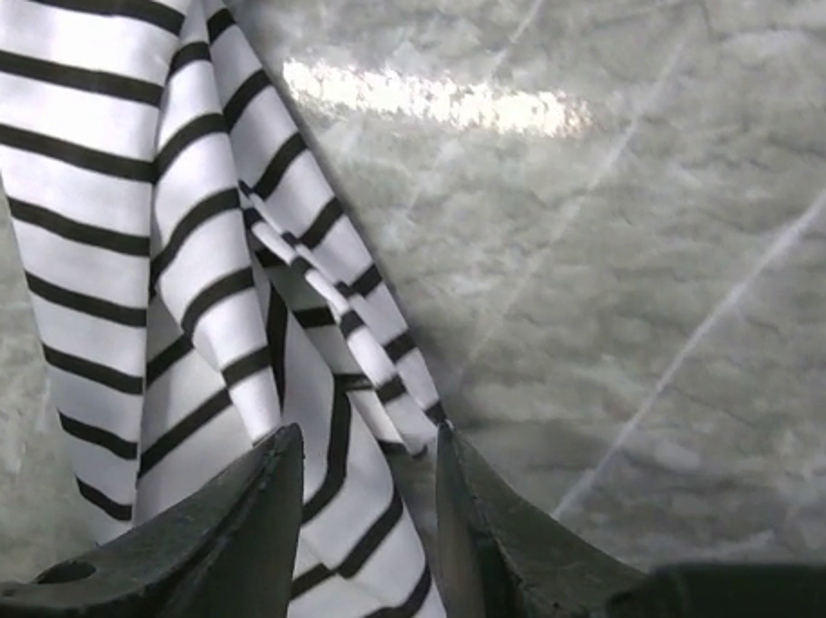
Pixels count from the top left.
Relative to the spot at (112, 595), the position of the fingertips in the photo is higher.
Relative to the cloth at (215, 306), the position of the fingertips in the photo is lower.
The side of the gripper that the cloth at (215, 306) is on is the left.
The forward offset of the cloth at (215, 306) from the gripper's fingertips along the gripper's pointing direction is 35 millimeters.
